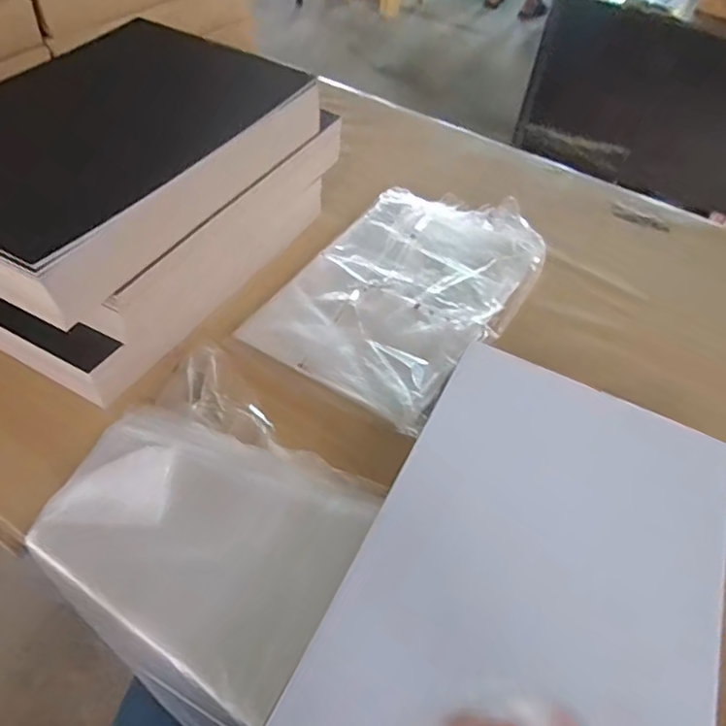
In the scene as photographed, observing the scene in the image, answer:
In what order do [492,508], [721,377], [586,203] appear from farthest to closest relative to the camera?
[586,203]
[721,377]
[492,508]

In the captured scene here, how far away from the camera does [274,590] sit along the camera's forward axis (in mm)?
467

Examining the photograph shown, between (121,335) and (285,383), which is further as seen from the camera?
(285,383)

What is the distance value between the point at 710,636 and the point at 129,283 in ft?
1.770

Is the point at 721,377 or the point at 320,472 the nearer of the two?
the point at 320,472

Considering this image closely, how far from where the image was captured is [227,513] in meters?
0.505

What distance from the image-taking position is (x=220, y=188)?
0.596 m

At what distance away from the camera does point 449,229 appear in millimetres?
782

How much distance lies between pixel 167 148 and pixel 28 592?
1.168 meters

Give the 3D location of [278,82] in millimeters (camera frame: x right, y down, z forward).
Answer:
(-99, -328, 687)

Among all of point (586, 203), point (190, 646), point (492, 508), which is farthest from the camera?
point (586, 203)

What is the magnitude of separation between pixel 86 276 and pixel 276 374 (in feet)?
0.681

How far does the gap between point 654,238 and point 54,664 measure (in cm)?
148.6

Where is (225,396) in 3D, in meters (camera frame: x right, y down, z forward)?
(-0.138, 0.034, 0.592)

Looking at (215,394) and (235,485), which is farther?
(215,394)

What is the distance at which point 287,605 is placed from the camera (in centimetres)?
45.8

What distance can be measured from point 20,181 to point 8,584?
44.76 inches

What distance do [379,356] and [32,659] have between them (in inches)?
48.15

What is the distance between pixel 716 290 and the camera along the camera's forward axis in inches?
31.39

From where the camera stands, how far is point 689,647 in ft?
1.358

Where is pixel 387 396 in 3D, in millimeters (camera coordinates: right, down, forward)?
(25, 34, 593)

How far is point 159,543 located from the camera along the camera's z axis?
19.34 inches

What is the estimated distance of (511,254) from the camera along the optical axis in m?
0.746
